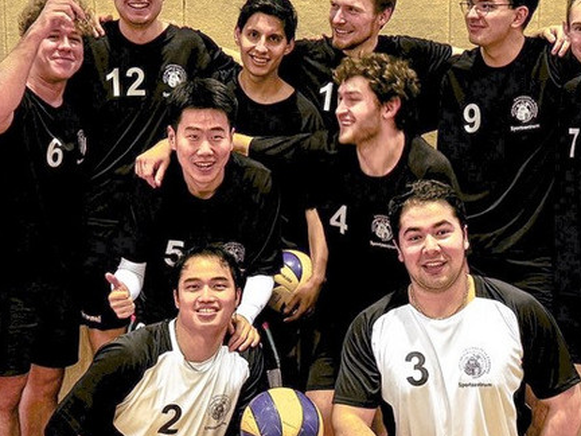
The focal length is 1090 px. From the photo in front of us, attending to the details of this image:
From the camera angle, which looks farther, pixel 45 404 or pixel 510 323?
pixel 45 404

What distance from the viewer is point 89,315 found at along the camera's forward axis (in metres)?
4.64

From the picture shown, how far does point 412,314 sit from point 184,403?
0.87 m

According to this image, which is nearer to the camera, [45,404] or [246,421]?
[246,421]

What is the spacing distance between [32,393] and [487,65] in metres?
2.42

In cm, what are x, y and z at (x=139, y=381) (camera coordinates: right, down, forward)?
(-54, 59, 388)

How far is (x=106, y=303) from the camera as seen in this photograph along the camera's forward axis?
460 cm

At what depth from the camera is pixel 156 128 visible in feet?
15.2

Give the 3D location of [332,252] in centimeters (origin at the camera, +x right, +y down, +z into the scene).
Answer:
(17, 14, 447)

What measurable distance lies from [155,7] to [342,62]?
819 mm

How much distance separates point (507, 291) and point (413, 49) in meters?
1.43

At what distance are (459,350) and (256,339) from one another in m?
0.77

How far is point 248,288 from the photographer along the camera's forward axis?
165 inches

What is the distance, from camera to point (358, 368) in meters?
3.81

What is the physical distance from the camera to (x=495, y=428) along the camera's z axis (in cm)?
378

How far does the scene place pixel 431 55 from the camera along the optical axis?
4.87 metres

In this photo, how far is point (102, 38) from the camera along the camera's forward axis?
4.68 m

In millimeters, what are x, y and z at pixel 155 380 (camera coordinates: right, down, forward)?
(-486, 584, 3891)

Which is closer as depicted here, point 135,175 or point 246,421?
point 246,421

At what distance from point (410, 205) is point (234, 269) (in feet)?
2.20

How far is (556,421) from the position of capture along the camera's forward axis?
12.3ft
